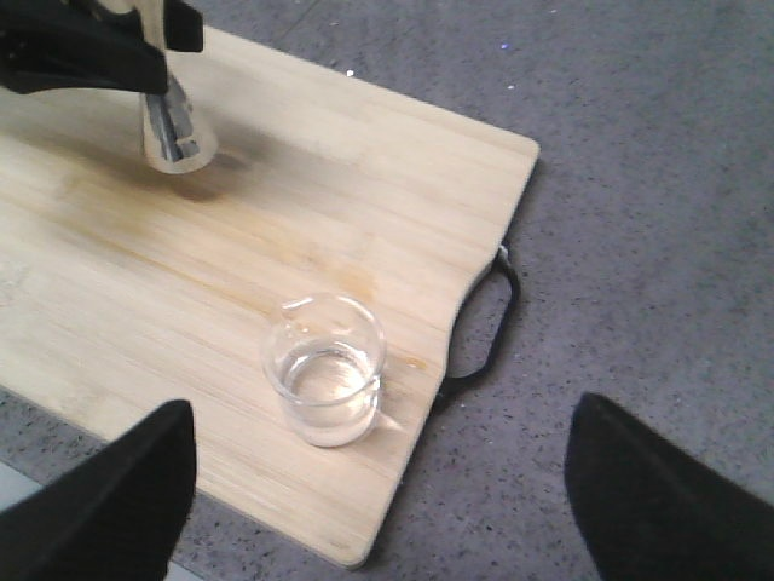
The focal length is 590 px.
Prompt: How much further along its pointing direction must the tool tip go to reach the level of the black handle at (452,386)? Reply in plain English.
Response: Along where the gripper points, the separation between its tips and the black handle at (452,386) is 0.156m.

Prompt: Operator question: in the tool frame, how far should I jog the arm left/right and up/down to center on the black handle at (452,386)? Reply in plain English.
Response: To line the gripper up with the black handle at (452,386) in its own frame, it should move 0.032m right and 0.082m down.

